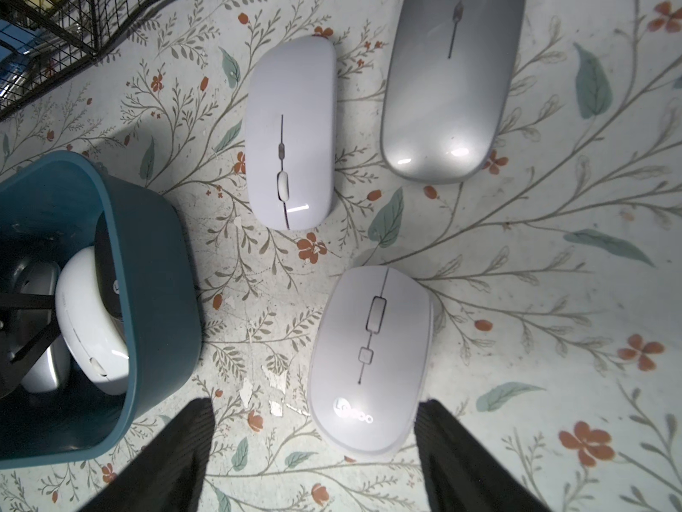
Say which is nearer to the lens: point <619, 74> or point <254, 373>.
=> Point <619, 74>.
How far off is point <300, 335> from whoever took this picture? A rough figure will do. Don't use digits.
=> Nineteen centimetres.
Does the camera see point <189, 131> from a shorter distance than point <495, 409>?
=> No.
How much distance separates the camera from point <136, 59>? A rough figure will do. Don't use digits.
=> Twenty-three centimetres.
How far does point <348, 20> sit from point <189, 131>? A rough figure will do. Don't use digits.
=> Fourteen centimetres.
